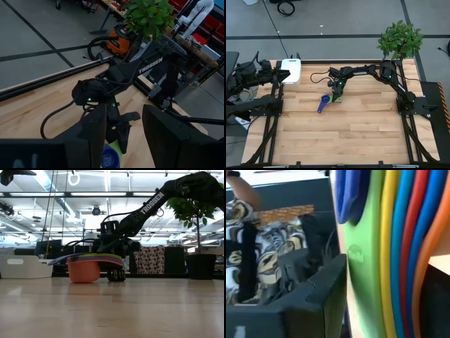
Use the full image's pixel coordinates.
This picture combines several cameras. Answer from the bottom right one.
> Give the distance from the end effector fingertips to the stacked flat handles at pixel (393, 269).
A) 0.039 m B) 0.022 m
A)
